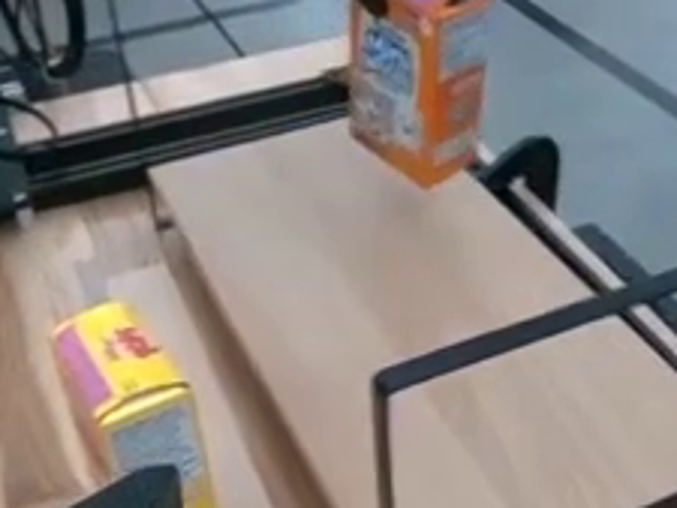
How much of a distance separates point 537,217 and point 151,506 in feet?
1.976

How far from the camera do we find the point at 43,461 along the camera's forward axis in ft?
1.780

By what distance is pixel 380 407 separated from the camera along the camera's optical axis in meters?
0.328

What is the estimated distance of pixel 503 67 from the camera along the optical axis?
275.9 centimetres

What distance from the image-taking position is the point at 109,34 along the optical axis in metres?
3.073

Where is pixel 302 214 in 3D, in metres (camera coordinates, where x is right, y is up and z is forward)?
(-0.023, 0.024, 0.641)

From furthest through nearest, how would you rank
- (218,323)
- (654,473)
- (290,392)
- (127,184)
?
(127,184)
(218,323)
(290,392)
(654,473)

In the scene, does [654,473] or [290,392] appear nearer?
[654,473]

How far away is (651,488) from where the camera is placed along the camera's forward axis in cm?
44.4

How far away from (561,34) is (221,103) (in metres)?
2.275

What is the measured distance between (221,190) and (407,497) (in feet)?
0.962

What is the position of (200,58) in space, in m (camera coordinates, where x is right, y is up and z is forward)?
(-0.402, 0.564, 2.942)

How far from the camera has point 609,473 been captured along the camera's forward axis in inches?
17.79

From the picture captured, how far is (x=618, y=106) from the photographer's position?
8.352 ft

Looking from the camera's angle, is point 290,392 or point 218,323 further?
point 218,323

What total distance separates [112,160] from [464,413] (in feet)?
1.297

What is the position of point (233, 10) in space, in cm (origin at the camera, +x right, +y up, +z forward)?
(-33.0, 76.1, 319.3)

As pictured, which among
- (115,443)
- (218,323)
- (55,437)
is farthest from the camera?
(218,323)

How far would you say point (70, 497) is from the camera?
0.519 meters

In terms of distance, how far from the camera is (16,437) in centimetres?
56.0

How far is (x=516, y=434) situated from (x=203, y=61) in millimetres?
2571

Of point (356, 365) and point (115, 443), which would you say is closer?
point (115, 443)

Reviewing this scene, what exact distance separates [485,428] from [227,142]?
37.2 cm
